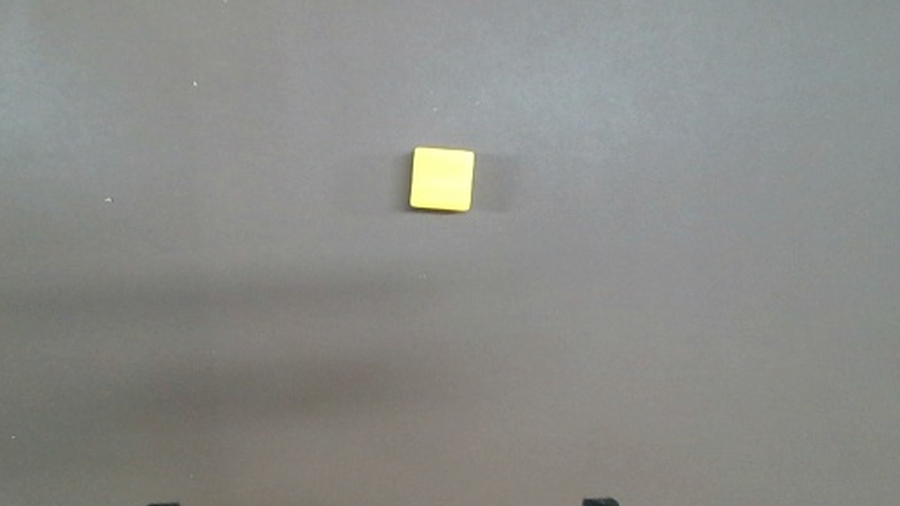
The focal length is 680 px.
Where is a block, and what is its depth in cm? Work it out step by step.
Location: (442, 171)
Opposite edges: (411, 177), (472, 181)
Size in the image = sqrt((472 - 411)**2 + (181 - 177)**2) = 61 px
Physical size ~ 5.1 cm
Depth = focal length * physical size / size in the image = 680 * 5.1 / 61 = 56.9 cm
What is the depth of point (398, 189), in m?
0.61
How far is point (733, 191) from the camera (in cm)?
60.4
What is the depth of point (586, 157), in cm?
60.4
